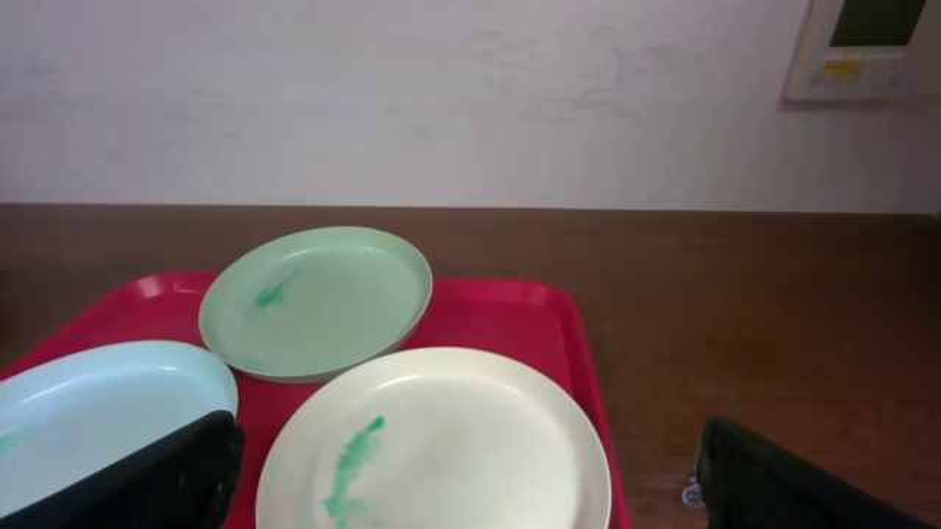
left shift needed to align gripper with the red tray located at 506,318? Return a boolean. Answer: False
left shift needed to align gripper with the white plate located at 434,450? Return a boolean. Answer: True
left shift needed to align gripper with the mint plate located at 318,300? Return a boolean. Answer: True
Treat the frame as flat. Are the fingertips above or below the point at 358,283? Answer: The fingertips appear below the point at 358,283 in the frame.
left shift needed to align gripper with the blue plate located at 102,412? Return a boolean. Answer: True
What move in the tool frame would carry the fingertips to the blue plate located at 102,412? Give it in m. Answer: The hand-frame displacement from the fingertips to the blue plate located at 102,412 is 0.248 metres to the left, 0.154 metres down and 0.176 metres forward.
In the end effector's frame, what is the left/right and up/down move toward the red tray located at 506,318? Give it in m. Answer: To line the gripper up with the red tray located at 506,318 in its own frame, it should move 0.033 metres to the right and 0.144 metres down.
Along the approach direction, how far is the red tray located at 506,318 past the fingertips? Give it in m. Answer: About 0.285 metres, forward only.
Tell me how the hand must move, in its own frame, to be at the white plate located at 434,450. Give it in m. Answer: It's 0.020 metres to the left, 0.155 metres down and 0.146 metres forward in the gripper's frame.
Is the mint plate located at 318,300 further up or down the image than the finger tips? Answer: The mint plate located at 318,300 is further up in the image.
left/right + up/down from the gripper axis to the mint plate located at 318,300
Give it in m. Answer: To line the gripper up with the mint plate located at 318,300 in its own frame, it should move 0.135 metres to the left and 0.138 metres down.
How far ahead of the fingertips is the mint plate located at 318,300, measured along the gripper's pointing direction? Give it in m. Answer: Looks like 0.304 metres.
